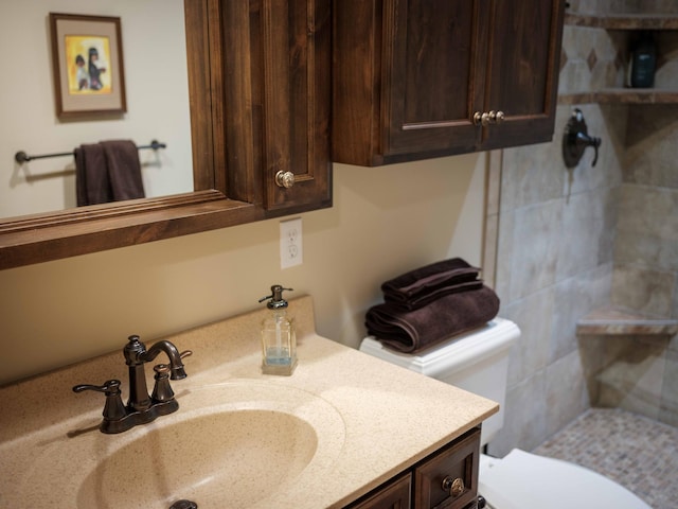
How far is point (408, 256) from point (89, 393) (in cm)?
97

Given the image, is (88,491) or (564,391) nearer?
(88,491)

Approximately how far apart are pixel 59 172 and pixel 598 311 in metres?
2.38

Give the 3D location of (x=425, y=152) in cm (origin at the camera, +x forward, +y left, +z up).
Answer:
(162, -20, 24)

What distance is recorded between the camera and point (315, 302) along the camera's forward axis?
181cm

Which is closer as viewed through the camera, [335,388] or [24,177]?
[24,177]

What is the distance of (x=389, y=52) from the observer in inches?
57.3

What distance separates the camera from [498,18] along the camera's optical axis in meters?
1.68

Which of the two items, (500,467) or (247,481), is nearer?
(247,481)

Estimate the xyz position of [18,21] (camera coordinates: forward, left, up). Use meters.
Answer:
(1.17, 0.54, 0.39)

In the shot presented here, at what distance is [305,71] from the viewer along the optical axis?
148cm

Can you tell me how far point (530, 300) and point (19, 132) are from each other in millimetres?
1889

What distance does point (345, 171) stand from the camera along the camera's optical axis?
5.84 ft

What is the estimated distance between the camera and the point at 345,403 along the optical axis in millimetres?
1431

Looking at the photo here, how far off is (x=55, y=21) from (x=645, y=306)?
2563 mm

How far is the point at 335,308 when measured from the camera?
6.11ft

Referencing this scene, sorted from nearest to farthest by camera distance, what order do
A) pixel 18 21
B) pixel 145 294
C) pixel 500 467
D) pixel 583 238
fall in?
pixel 18 21
pixel 145 294
pixel 500 467
pixel 583 238

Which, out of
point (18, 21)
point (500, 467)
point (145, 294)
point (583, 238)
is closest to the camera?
point (18, 21)

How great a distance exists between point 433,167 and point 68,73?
3.59ft

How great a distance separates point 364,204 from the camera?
186cm

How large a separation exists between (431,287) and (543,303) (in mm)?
932

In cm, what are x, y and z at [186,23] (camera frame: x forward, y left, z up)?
(139, 30, 46)

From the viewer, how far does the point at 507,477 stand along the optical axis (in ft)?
6.51
